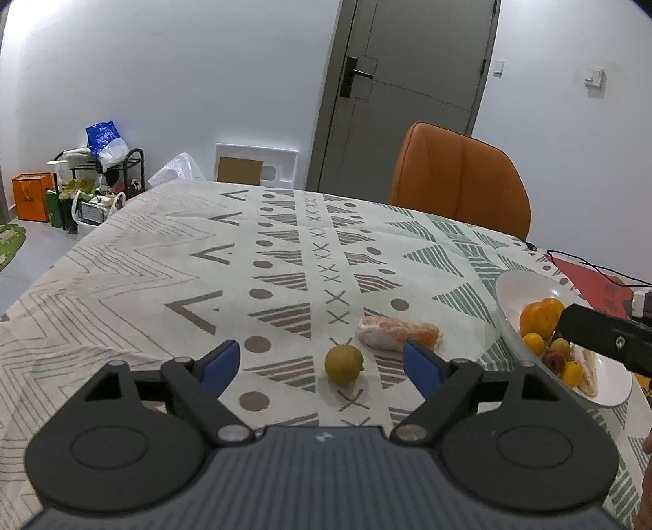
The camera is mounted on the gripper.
How far does the grey door lie from the point of view of this shot? In millimetres, please. A rough figure will do. Tell me briefly.
=> About 1408 millimeters.
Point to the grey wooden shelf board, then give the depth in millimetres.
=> I'd need a view that shows the grey wooden shelf board, and this one doesn't.
So how far away from us is the orange chair in this picture? In millimetres, please. A rough figure will do. Tell me briefly.
=> Approximately 752 millimeters.
Where in the image do you see a black rack, and how far from the camera (in millimetres)?
=> (102, 175), 1377 millimeters
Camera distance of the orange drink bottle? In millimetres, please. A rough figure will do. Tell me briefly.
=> This photo doesn't show any orange drink bottle.
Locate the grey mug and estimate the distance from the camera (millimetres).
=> I can't see the grey mug here.
